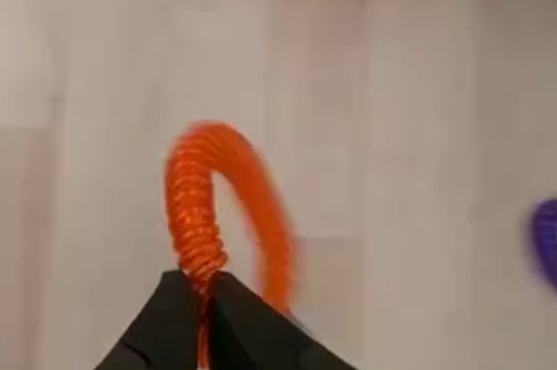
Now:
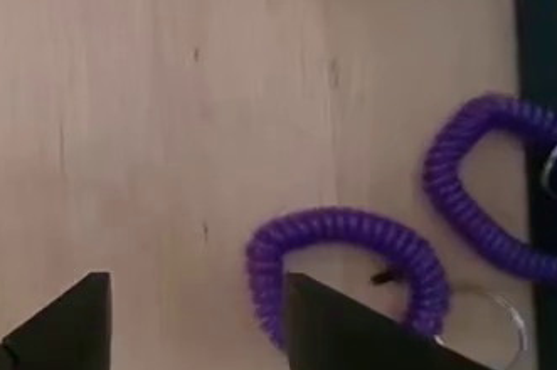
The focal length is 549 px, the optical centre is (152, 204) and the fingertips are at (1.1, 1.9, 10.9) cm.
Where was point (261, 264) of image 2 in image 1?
[544, 224]
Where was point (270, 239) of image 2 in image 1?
[553, 210]
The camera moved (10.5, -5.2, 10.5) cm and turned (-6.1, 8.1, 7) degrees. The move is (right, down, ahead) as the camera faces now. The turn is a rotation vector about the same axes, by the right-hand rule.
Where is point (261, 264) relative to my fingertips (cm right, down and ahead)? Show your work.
In image 1: (544, 224)
Lens distortion: small
With the camera's turn undone = (544, 224) rotated by (6.1, -8.1, -7) degrees = (435, 127)
Parallax in x = 435 - 261 = 174 px
Pixels from centre = 435 - 152 = 283 px
Depth = (focal length * move right - pixels from centre * move ahead) / parallax = (549 * 10.5 - 283 * 10.5) / 174 = (5764.5 - 2971.5) / 174 = 2793 / 174 = 16.1 cm
Right of the camera = (x - centre x) * depth / focal length = (261 - 152) * 16.1 / 549 = 3.2 cm
Down from the camera = (y - centre y) * depth / focal length = (264 - 204) * 16.1 / 549 = 1.8 cm
Offset = (right, down, depth) - fingertips = (3.2, 1.8, 16.1) - (1.1, 1.9, 10.9) = (2.1, -0.1, 5.2) cm
Between the fingers? no
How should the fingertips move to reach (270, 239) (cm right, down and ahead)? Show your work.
In image 1: (553, 210)
Lens distortion: small
With the camera's turn undone = (553, 210) rotated by (6.1, -8.1, -7) degrees = (442, 113)
Parallax in x = 442 - 270 = 172 px
Pixels from centre = 442 - 152 = 290 px
Depth = (focal length * move right - pixels from centre * move ahead) / parallax = (549 * 10.5 - 290 * 10.5) / 172 = (5764.5 - 3045) / 172 = 2719.5 / 172 = 15.8 cm
Right of the camera = (x - centre x) * depth / focal length = (270 - 152) * 15.8 / 549 = 3.4 cm
Down from the camera = (y - centre y) * depth / focal length = (239 - 204) * 15.8 / 549 = 1.0 cm
Offset = (right, down, depth) - fingertips = (3.4, 1.0, 15.8) - (1.1, 1.9, 10.9) = (2.3, -0.9, 4.9) cm
Between the fingers? no
